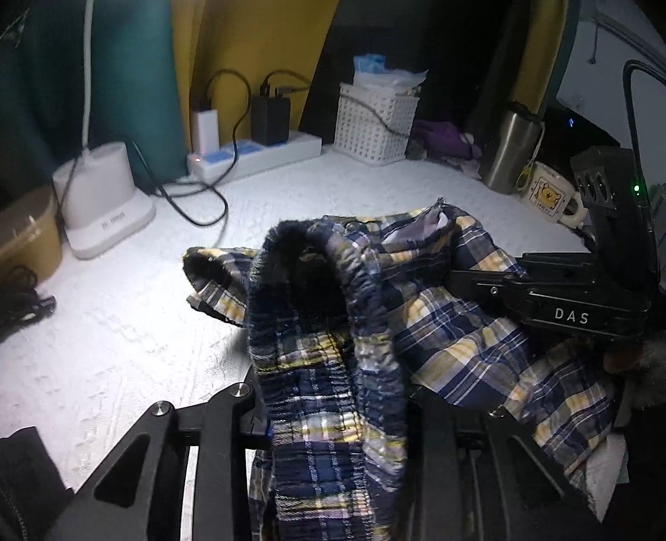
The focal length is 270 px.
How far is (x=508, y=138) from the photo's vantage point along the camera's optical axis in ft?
1.091

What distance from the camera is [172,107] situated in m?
0.206

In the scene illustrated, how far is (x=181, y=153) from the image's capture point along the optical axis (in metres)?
0.265

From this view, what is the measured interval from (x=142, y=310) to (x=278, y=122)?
279mm

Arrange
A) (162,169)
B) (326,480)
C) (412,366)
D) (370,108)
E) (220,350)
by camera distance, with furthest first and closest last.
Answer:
(370,108), (162,169), (220,350), (412,366), (326,480)

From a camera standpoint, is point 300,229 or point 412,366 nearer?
point 300,229

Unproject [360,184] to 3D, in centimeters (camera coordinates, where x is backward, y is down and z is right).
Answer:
(-32.6, -10.9, 3.6)

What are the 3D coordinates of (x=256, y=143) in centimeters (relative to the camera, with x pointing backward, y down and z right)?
(-32.4, -17.3, -10.4)

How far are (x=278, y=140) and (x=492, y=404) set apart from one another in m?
0.365

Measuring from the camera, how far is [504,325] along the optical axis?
0.144 m

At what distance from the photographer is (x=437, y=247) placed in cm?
16.8

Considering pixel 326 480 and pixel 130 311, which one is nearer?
pixel 326 480

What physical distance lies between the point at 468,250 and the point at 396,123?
0.261 metres

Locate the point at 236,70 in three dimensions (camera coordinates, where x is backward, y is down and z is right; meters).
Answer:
(-0.250, -0.252, -0.120)

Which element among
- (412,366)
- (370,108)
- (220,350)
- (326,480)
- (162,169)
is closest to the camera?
(326,480)

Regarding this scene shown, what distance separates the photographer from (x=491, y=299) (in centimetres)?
15.5

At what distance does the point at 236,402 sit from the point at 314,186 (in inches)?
10.76

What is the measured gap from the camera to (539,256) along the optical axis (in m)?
0.170

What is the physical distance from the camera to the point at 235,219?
0.241 m

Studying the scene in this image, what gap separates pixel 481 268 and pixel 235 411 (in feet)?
0.599

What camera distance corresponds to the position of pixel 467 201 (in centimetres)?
34.7

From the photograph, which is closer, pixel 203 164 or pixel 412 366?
pixel 412 366

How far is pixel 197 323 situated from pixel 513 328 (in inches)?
8.11
